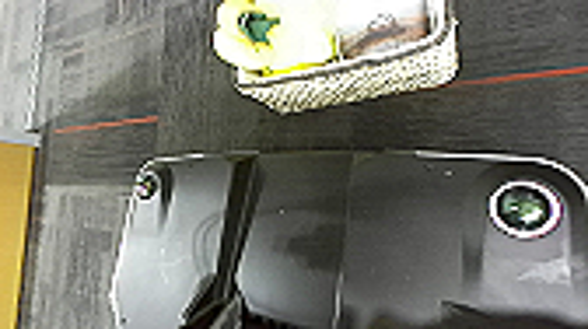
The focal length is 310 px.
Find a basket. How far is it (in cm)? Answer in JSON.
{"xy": [418, 68], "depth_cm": 51.1}
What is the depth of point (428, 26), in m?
0.53
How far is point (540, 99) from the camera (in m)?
0.51
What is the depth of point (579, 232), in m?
0.27
